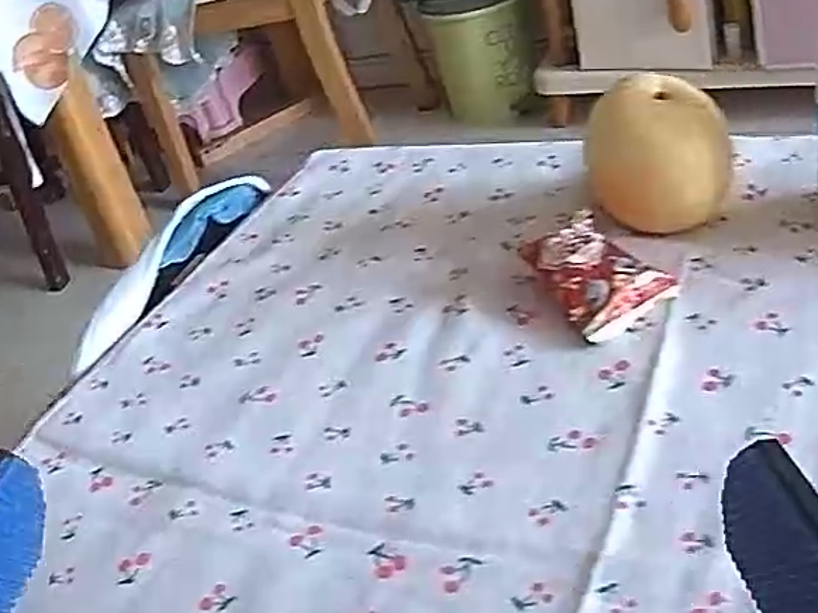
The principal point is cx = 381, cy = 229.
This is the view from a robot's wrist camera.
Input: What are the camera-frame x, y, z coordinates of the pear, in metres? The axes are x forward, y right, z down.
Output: (0.409, 0.132, -0.032)
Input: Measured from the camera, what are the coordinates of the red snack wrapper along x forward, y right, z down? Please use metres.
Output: (0.395, 0.092, 0.029)
